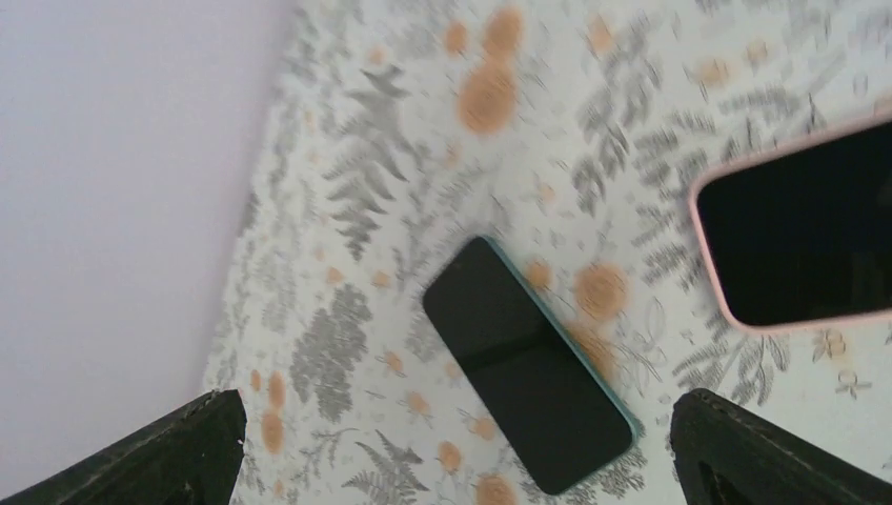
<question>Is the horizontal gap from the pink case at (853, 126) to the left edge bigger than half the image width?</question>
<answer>yes</answer>
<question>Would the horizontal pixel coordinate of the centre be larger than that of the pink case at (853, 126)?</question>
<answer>no</answer>
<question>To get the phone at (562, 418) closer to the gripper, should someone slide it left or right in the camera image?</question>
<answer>left</answer>
